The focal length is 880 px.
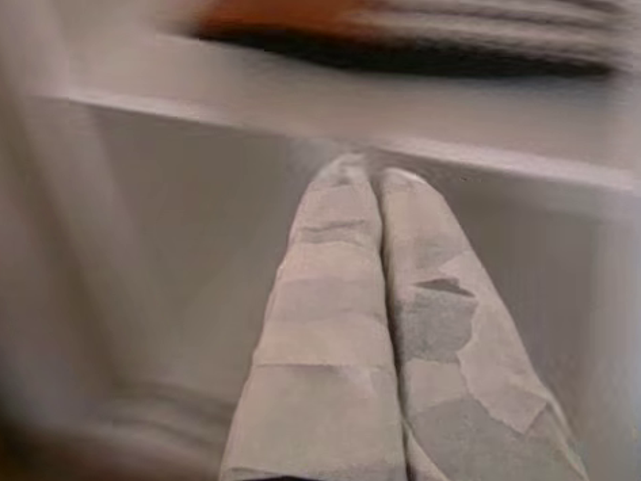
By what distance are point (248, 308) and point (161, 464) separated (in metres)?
0.260

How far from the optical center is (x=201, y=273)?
1261mm

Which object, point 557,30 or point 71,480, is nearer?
point 557,30

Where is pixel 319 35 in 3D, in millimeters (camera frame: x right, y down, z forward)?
(-2, -182, 776)

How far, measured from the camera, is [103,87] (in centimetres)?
86.5

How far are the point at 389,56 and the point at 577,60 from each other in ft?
0.530

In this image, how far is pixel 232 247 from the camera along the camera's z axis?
4.323 feet

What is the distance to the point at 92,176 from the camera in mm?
989

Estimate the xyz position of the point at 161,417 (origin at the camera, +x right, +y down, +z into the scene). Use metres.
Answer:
(-0.217, 0.242, 1.184)

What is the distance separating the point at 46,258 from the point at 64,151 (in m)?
0.125

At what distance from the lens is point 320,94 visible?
0.790 metres

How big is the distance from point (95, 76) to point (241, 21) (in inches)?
7.16

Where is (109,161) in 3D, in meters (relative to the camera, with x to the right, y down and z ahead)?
(-0.246, -0.092, 1.006)

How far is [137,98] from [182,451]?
0.515 metres

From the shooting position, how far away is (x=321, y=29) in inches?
30.23

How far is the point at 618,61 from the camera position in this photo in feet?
2.219

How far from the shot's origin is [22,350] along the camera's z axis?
108.5cm

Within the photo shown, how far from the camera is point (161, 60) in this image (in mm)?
875

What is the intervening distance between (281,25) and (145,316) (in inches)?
20.57
